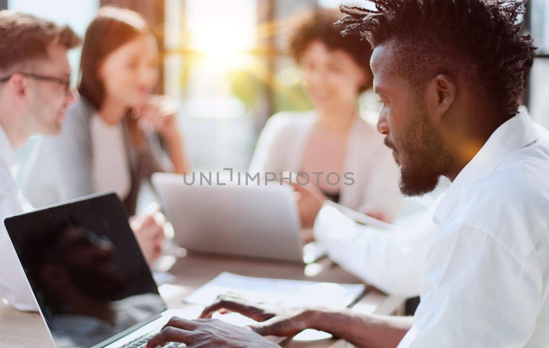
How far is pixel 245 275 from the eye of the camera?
1.55m

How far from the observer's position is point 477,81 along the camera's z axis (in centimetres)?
92

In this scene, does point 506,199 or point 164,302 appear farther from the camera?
point 164,302

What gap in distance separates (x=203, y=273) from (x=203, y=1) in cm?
231

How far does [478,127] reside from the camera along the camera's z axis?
3.05 feet

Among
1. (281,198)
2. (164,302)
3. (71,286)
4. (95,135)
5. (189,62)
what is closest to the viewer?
(71,286)

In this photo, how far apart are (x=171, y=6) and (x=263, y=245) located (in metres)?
2.13

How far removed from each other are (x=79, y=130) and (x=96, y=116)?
0.14 meters

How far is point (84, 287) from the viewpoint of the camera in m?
1.11

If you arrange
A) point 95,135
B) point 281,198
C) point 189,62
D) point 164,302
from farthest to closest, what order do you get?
point 189,62 > point 95,135 > point 281,198 > point 164,302

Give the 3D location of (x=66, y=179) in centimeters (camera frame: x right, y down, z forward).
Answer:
(-80, 2, 217)

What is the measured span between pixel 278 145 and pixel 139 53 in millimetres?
734

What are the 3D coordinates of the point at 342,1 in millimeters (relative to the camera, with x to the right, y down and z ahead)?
(336, -853, 2798)

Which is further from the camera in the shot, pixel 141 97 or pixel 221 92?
pixel 221 92

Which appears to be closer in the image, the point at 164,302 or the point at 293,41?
the point at 164,302

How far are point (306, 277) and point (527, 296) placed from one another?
858mm

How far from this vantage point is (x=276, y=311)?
116 centimetres

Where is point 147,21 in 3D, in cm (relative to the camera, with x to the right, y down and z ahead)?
(-72, -87, 321)

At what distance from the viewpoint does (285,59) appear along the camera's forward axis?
10.9ft

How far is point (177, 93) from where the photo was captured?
11.5ft

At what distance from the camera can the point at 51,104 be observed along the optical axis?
1.69 metres

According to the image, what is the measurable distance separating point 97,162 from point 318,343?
152 centimetres

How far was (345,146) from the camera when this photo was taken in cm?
252
